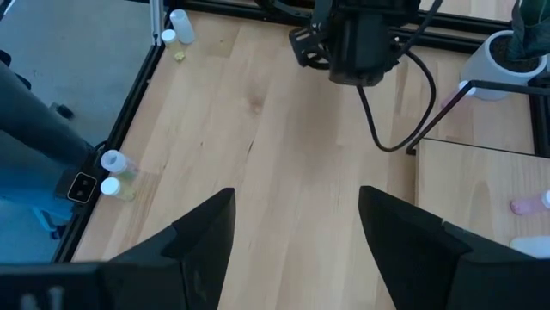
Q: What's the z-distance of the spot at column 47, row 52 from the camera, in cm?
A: Close to 170.0 centimeters.
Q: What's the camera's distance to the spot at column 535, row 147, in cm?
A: I'd estimate 47.1 centimeters.
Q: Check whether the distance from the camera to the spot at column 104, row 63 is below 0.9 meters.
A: no
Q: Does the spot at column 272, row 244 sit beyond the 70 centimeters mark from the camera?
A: no
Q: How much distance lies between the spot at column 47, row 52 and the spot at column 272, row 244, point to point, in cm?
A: My estimate is 202.6 centimeters.
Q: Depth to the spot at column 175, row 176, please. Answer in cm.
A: Estimated at 48.5 centimeters.
